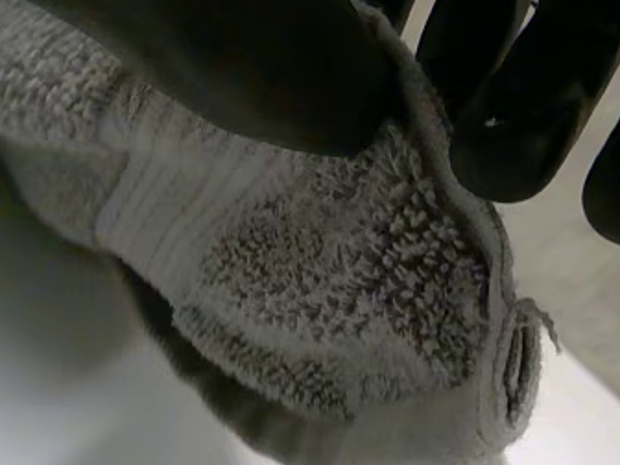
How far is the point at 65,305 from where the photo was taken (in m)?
0.311

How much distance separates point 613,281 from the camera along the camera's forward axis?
2.113ft

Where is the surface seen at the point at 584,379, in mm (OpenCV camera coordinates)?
(253, 136, 643)

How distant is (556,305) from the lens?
0.670m

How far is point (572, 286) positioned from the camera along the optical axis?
661mm

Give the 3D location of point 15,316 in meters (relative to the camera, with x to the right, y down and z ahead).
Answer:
(-0.110, 0.032, 0.291)

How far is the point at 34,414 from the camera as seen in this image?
0.860ft

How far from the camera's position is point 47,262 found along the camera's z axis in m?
0.322

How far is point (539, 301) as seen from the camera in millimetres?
676

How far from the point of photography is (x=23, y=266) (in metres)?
0.311

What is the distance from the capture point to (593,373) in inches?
26.13
